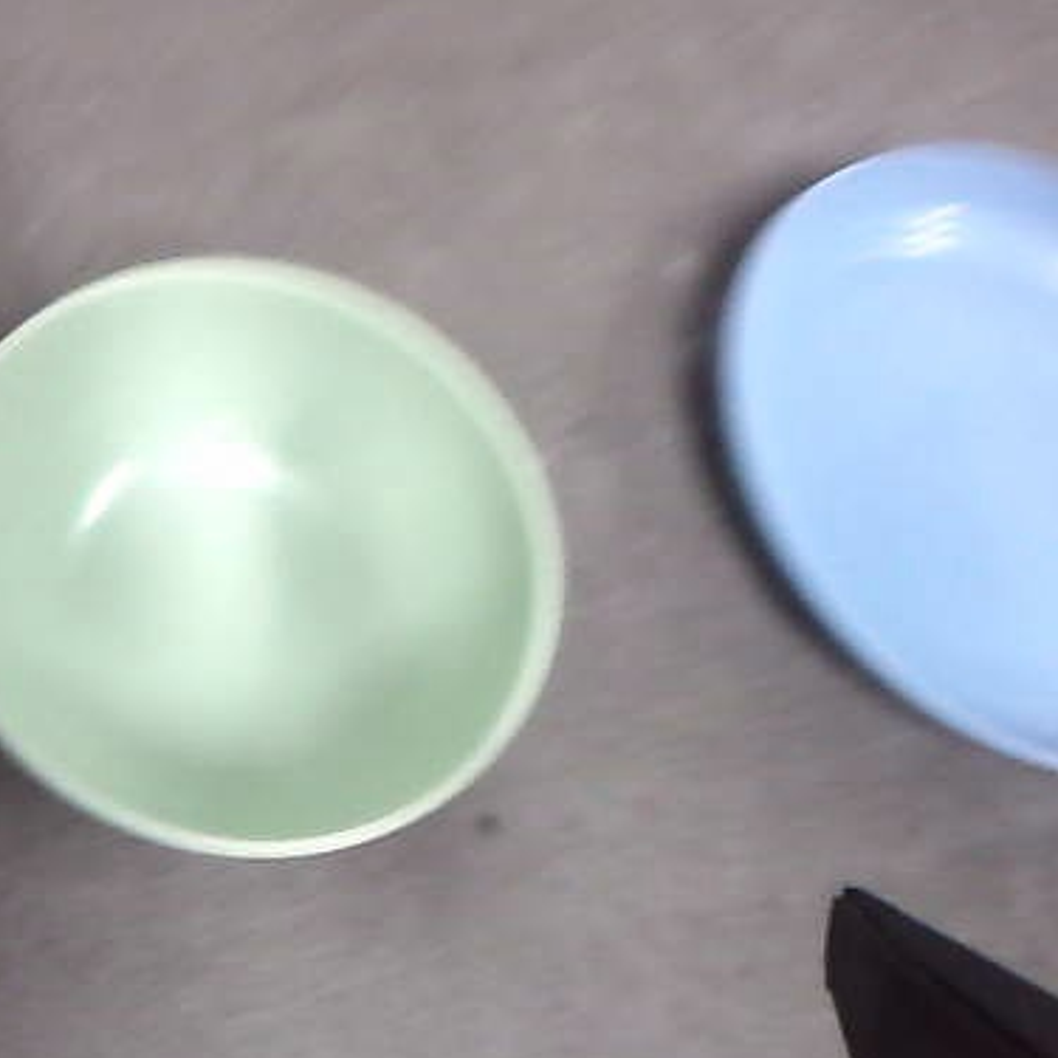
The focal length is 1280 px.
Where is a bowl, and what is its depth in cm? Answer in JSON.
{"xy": [244, 551], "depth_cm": 33.8}
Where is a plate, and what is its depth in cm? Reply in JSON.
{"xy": [1002, 458], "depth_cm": 39.4}
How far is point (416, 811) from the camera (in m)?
0.27
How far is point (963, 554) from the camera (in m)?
0.38
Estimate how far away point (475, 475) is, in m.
0.32
